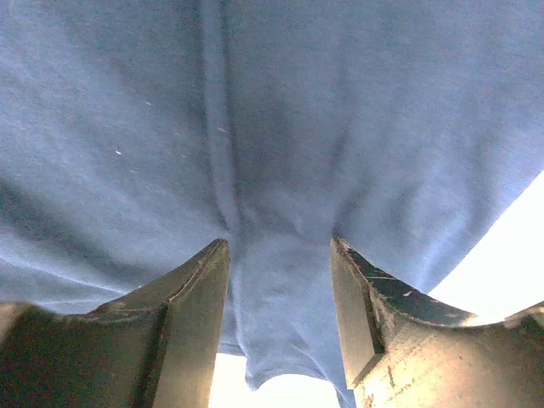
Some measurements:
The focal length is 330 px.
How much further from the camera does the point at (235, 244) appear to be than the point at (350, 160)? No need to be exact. 3 centimetres
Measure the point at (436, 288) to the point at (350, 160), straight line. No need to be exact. 9 centimetres
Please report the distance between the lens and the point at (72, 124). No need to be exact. 12 centimetres
